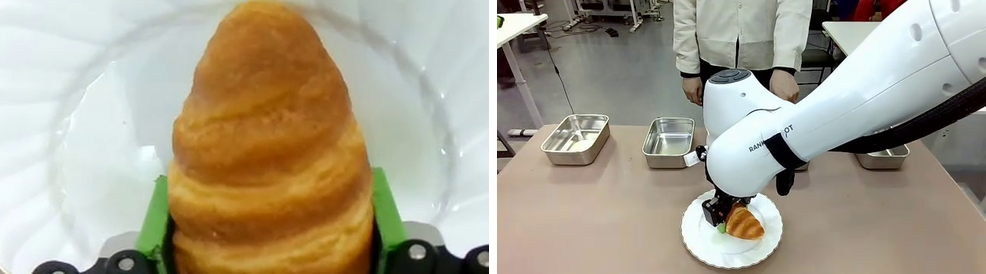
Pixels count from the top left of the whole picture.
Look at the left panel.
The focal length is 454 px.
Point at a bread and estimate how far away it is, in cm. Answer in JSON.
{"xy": [271, 139], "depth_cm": 10.2}
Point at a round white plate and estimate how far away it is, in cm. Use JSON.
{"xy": [98, 13], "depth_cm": 12.1}
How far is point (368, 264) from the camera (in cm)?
11.3
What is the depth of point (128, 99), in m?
0.135
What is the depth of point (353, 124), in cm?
11.4
